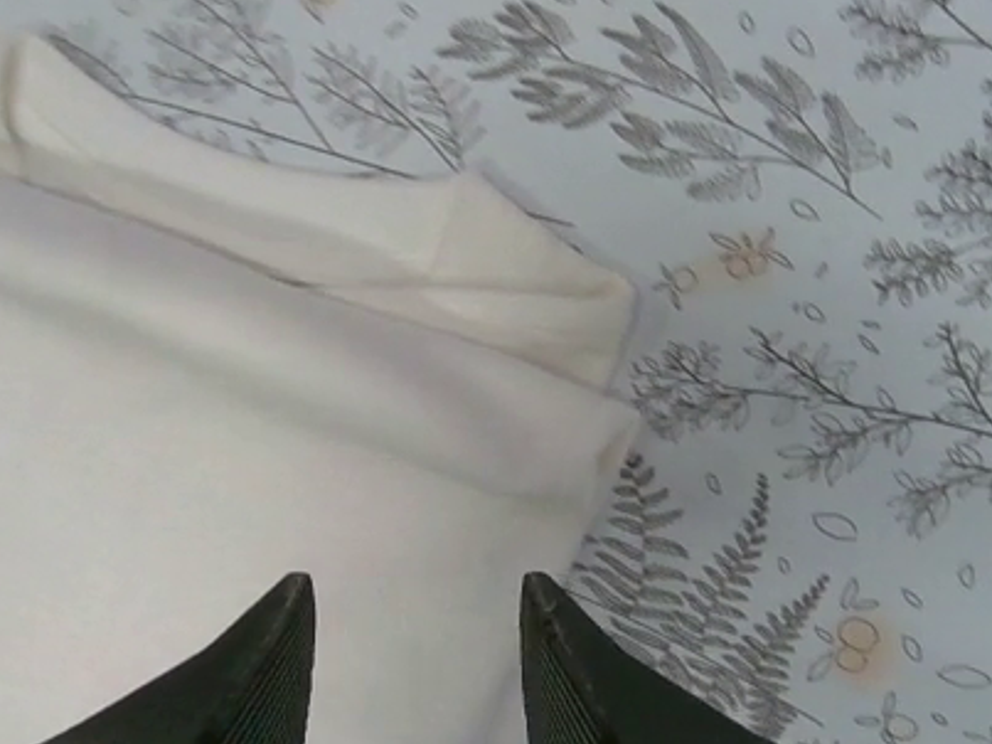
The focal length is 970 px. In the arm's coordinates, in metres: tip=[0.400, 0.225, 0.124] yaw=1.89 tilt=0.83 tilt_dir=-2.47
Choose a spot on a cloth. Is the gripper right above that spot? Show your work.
Cloth: pixel (60, 432)
Spot straight below the gripper: (557, 509)
Gap right in the picture ≈ -0.140 m
Gap up in the picture ≈ 0.017 m
Picture right, in the arm's axes = (cos(yaw), sin(yaw)) = (cos(1.89), sin(1.89)) = (-0.314, 0.949)
Picture up, in the arm's axes = (-sin(yaw), cos(yaw)) = (-0.949, -0.314)
Move = gap right × picture right + gap up × picture up = -0.140 × (-0.314, 0.949) + 0.017 × (-0.949, -0.314) = (0.028, -0.138) m
Target = tip + move = (0.400, 0.225) + (0.028, -0.138) = (0.428, 0.087) m
Distance to move = √(0.028² + (-0.138)²) = 0.141 m
Lined up (within 0.02 m)? 0.141 ≥ 0.02, so no
